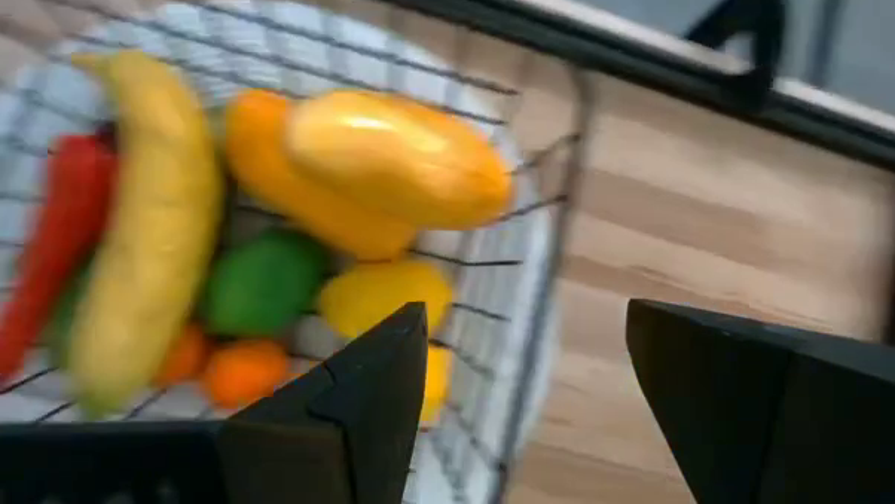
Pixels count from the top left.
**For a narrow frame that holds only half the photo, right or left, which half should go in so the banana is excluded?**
right

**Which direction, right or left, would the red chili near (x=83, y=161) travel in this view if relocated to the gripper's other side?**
right

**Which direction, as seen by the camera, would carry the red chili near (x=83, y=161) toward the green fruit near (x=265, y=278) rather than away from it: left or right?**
right

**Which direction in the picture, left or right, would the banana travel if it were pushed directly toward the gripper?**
right

